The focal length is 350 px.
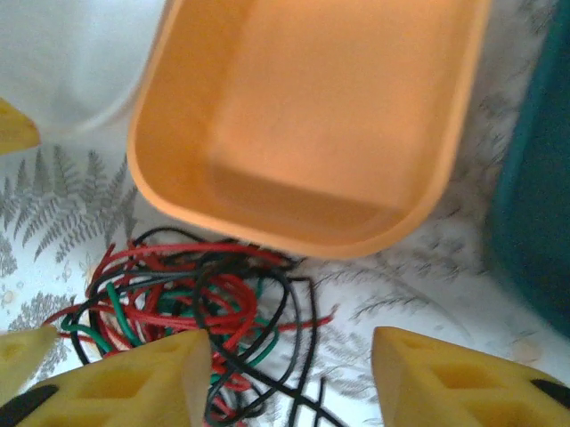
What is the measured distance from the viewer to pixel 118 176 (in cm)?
26.4

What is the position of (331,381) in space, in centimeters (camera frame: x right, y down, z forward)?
(2.5, 9.5, 19.5)

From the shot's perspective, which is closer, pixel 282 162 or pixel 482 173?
pixel 482 173

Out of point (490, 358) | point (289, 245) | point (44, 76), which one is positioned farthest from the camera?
point (44, 76)

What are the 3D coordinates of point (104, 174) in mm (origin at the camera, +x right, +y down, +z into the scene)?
(-141, -30, 267)

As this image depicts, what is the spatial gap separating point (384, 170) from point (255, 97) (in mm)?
104

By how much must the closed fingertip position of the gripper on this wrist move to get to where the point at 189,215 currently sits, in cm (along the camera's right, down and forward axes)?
(-4.8, -3.4, 7.2)

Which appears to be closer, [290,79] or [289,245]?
[289,245]

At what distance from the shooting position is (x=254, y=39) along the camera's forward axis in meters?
0.254

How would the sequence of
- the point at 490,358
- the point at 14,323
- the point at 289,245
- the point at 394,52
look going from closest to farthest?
the point at 490,358
the point at 289,245
the point at 394,52
the point at 14,323

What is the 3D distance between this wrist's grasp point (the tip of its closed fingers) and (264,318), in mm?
122

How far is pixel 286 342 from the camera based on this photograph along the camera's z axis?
20.6 centimetres

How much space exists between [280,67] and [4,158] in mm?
253

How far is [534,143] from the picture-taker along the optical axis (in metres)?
0.192

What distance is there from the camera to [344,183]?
0.701 ft

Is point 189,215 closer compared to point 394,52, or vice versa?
point 189,215

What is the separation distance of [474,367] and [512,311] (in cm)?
13.7

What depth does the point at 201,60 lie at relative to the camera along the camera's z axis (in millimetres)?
223

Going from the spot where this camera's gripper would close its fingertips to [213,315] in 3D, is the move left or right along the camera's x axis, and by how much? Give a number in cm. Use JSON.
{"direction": "left", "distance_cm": 3.9}

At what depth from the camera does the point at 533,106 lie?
0.137 m

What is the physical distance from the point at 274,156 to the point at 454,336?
0.150m

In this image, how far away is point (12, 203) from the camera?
28.5cm

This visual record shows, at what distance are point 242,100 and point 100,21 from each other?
6.63 inches

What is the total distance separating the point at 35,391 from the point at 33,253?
0.841 ft

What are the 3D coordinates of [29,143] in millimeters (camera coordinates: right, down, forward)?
(-127, -34, 169)

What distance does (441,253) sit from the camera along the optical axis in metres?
0.195

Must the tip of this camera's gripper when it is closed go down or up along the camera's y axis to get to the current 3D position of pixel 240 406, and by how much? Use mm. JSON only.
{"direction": "down", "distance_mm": 74}
